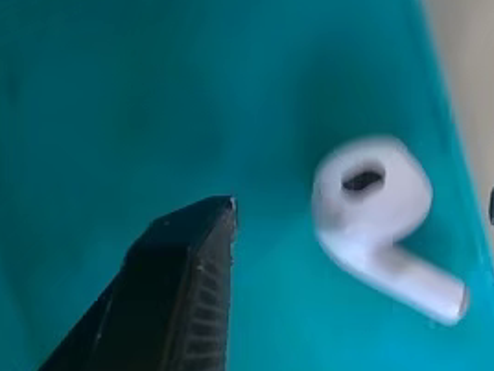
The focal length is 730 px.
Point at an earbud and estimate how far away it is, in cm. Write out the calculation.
Location: (373, 191)
Opposite edges: (352, 145), (405, 304)
Apparent size = √((405 - 352)² + (304 - 145)²) = 168 px
Actual size ≈ 2.6 cm
Distance from the camera = focal length × actual size / apparent size = 730 × 2.6 / 168 = 11.3 cm
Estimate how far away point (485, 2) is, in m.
0.123
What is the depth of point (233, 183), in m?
0.115
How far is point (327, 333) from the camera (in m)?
0.117
